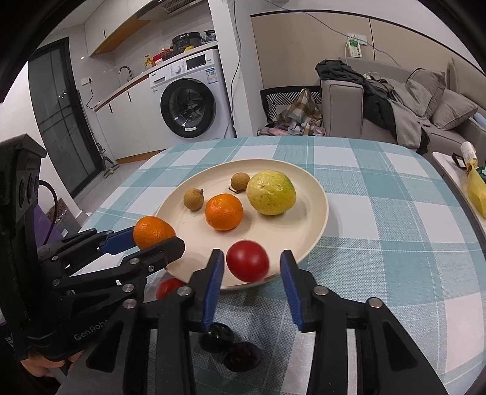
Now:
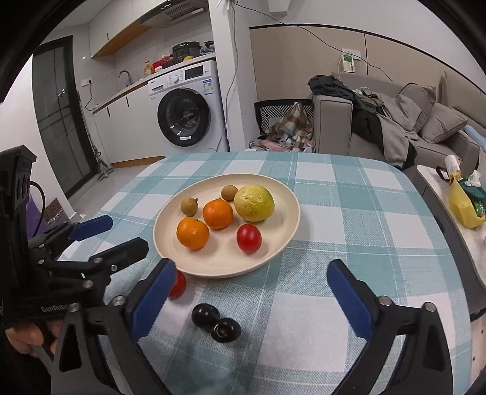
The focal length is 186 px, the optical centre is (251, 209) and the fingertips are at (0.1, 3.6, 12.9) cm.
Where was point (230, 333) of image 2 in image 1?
[247, 360]
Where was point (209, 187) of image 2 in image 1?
[216, 175]
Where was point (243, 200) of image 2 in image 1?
[258, 189]
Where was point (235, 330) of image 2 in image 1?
[254, 356]
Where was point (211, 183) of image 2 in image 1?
[219, 171]
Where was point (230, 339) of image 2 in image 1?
[248, 368]
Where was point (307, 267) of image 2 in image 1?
[339, 271]
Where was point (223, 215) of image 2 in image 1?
[230, 213]
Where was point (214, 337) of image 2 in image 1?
[228, 366]
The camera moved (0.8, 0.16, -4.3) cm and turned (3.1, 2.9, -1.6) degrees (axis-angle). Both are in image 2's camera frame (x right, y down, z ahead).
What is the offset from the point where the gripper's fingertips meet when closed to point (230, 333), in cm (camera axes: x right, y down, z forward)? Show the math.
Same point in image 1: (247, 360)
Lens distortion: too large to triangulate
Depth ≈ 12.7 cm
Right of the camera ≈ -1.7 cm
Down from the camera ≈ 10.1 cm
Offset = (right, down, depth) - fingertips = (-1.7, 10.1, 12.7) - (0.1, 3.6, 12.9) = (-1.8, 6.5, -0.2) cm
Is that point where the fingertips would close? no
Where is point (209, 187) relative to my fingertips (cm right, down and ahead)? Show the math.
Same point in image 1: (216, 175)
Lens distortion: small
Without the rotation = (216, 175) rotated by (-3.1, -2.9, 1.6) degrees = (207, 184)
Disparity in y = 184 - 187 = -3 px, too small to triangulate
Depth ≈ 32.3 cm
Right of the camera ≈ -7.5 cm
Down from the camera ≈ -3.9 cm
Offset = (right, down, depth) - fingertips = (-7.5, -3.9, 32.3) - (0.1, 3.6, 12.9) = (-7.6, -7.5, 19.4) cm
Is that point where the fingertips would close? no
